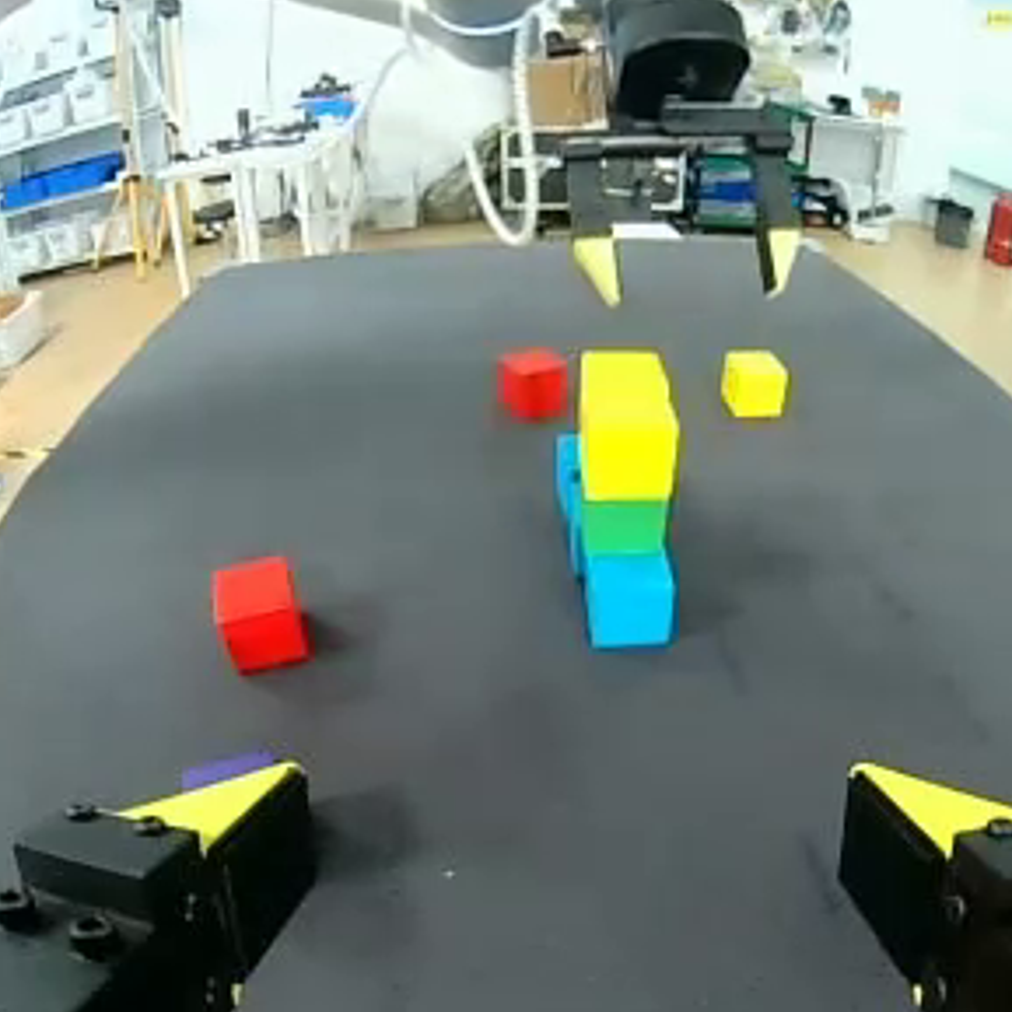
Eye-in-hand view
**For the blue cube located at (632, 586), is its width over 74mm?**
No.

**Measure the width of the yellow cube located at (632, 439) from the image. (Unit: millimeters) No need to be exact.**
32mm.

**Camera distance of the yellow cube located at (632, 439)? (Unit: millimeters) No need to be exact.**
245mm.

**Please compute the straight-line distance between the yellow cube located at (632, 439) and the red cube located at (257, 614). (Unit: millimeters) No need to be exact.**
147mm.

